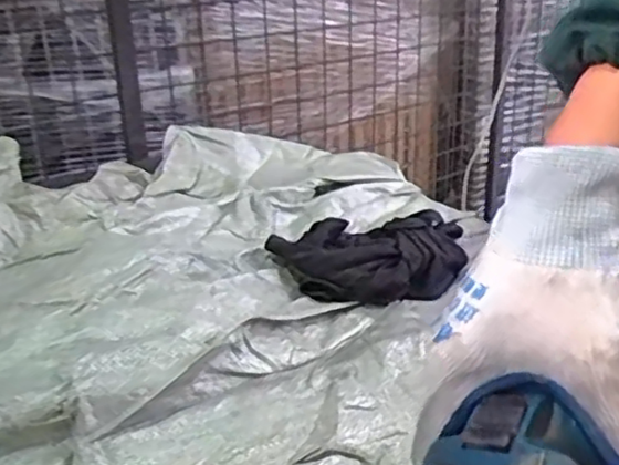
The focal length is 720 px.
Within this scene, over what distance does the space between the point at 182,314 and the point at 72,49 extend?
0.786m

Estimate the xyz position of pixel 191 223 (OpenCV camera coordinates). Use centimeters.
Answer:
(-12.5, -1.0, 77.2)

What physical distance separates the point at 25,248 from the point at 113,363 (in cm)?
35.6

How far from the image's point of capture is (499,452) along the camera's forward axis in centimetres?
26.0

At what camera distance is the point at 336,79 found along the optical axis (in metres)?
1.518

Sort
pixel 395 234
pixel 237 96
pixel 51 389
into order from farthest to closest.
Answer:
pixel 237 96 → pixel 395 234 → pixel 51 389

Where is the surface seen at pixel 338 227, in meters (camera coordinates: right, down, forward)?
(0.031, -0.005, 0.761)

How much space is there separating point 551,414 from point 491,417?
0.022 metres

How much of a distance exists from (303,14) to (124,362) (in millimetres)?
1011

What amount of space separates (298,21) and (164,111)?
0.313 meters

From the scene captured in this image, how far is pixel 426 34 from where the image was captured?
1.591m

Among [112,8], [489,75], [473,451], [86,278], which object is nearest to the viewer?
[473,451]

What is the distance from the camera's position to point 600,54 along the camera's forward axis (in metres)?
0.299

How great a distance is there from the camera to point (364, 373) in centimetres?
58.0

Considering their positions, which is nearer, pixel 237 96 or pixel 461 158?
pixel 237 96

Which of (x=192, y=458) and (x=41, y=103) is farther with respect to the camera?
(x=41, y=103)

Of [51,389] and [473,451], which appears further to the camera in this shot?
[51,389]

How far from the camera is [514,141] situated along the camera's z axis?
184.6cm

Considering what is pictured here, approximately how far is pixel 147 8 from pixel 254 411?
88.9 centimetres

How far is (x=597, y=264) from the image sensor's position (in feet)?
0.899

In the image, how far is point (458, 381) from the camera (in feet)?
0.935

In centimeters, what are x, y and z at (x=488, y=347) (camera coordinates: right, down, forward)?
(7.0, 4.5, 28.2)

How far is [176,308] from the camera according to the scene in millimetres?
605
